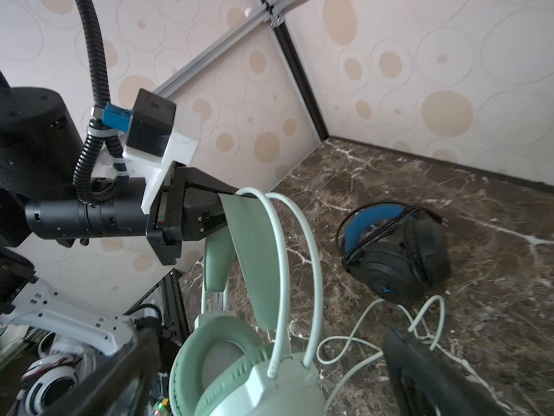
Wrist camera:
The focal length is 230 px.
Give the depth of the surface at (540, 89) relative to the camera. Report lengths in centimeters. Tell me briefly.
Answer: The surface at (540, 89) has a depth from the camera of 36.2cm.
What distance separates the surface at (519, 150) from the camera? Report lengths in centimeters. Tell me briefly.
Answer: From where the picture was taken, the surface at (519, 150) is about 44.0cm away.
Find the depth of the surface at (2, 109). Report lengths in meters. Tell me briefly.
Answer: The surface at (2, 109) has a depth from the camera of 0.153m.
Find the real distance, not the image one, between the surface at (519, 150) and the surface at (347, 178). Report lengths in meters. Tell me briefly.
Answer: The vector from the surface at (519, 150) to the surface at (347, 178) has a length of 0.343m.
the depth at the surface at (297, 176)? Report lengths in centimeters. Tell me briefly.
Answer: The surface at (297, 176) lies at roughly 80.2cm from the camera.
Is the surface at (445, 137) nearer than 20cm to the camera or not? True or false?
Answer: False.
